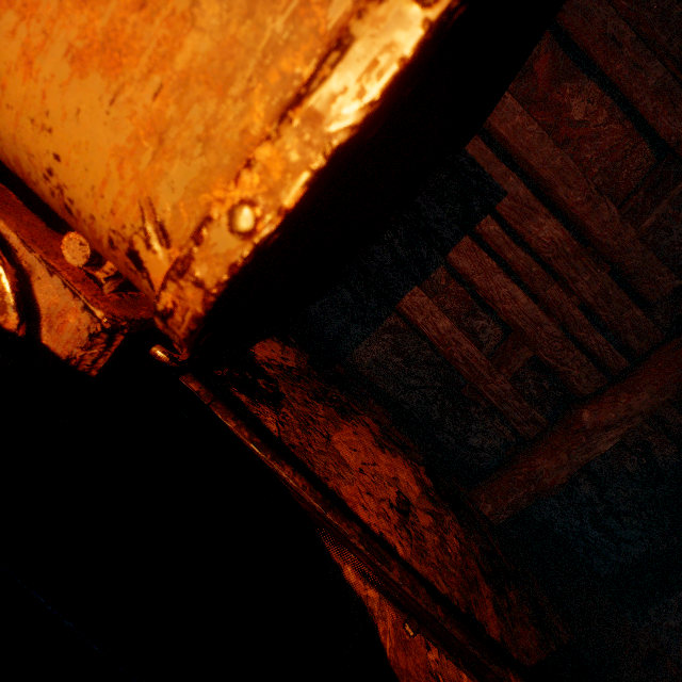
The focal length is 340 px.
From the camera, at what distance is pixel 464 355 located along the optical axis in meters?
2.76

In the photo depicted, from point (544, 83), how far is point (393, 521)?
326cm

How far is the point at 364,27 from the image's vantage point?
258mm

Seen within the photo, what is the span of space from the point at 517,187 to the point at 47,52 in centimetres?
278

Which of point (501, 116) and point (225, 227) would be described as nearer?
point (225, 227)

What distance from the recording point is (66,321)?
663mm

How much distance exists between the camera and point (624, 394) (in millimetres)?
2443

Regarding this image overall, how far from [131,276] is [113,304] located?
358 millimetres

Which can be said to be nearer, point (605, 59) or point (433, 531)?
point (433, 531)

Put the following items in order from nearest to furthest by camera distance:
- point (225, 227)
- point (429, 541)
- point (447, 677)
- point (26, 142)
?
point (225, 227) < point (26, 142) < point (447, 677) < point (429, 541)

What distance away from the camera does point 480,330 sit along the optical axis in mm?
3471

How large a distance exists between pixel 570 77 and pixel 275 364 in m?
3.05

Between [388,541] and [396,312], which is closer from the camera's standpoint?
[388,541]

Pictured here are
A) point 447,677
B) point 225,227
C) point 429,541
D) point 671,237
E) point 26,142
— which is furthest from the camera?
point 671,237

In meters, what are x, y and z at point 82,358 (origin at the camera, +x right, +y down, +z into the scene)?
(-0.52, 0.04, 0.68)

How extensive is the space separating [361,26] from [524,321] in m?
2.78

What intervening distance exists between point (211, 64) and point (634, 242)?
3082 millimetres

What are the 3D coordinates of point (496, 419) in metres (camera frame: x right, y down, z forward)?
(1.60, 0.81, 3.52)

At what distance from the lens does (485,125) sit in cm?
243

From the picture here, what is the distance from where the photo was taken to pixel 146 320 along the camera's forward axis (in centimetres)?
72

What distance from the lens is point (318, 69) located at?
0.27 meters

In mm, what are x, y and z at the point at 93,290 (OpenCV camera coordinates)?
(-487, -100, 670)

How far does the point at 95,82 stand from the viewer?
0.31m
